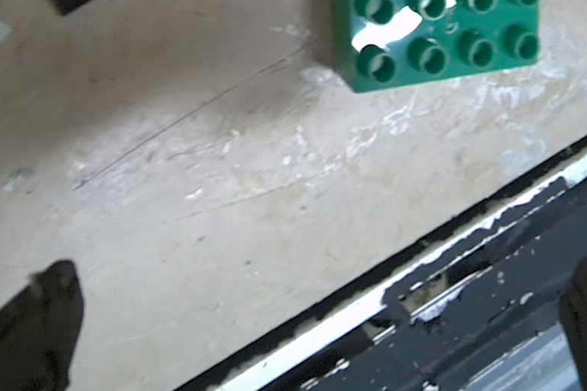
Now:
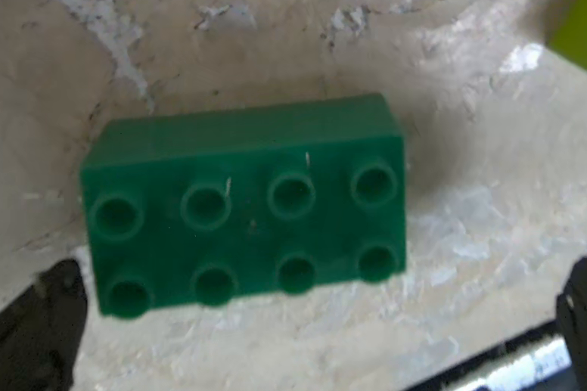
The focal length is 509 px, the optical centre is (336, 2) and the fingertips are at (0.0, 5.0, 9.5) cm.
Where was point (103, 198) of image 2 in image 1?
out of view
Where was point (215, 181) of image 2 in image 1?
out of view
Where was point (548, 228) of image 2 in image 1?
out of view
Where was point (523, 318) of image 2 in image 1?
[585, 125]
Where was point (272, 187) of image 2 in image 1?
out of view
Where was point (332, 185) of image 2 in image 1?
out of view
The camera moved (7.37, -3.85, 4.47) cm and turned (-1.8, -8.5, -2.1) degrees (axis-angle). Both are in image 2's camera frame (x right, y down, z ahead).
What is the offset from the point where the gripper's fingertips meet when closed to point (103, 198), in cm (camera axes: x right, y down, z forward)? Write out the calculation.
Match in image 1: out of view, so can't triangulate
Estimated depth ≈ 9.3 cm
Right of the camera ≈ -4.3 cm
Down from the camera ≈ 3.4 cm
Offset = (right, down, depth) − fingertips = (-4.3, 3.4, 9.3) − (0.0, 5.0, 9.5) = (-4.3, -1.6, -0.2) cm
If I closed now, would that point be between the fingertips? maybe
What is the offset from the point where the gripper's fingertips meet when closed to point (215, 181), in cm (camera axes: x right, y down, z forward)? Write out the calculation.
Match in image 1: out of view, so can't triangulate
Estimated depth ≈ 9.6 cm
Right of the camera ≈ -2.3 cm
Down from the camera ≈ 3.2 cm
Offset = (right, down, depth) − fingertips = (-2.3, 3.2, 9.6) − (0.0, 5.0, 9.5) = (-2.3, -1.8, 0.1) cm
If I closed now, would that point be between the fingertips? maybe
